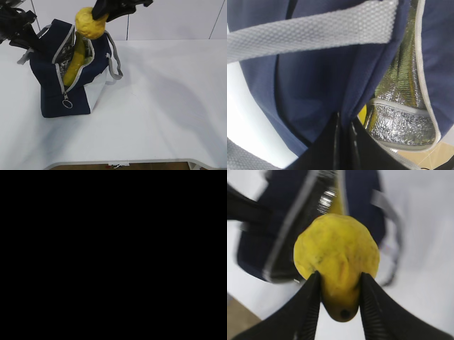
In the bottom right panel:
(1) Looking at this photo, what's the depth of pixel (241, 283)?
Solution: About 51.5 centimeters from the camera.
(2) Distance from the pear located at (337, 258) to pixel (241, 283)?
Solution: ~51.3 centimeters
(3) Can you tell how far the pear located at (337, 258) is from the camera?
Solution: It's 10.4 centimeters away.
